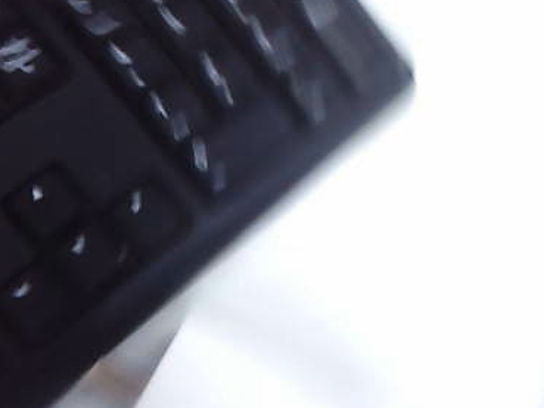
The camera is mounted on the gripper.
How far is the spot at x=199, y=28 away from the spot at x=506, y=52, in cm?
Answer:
around 10.7 cm
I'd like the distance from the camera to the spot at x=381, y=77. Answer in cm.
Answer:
around 20.6 cm
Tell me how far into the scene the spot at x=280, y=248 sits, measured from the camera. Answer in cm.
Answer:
around 20.9 cm
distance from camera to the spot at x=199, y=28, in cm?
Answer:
around 19.6 cm
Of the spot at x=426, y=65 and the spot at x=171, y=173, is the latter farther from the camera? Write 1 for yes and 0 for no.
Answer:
0
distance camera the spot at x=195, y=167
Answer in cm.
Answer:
around 19.0 cm
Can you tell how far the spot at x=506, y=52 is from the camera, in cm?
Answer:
around 22.8 cm
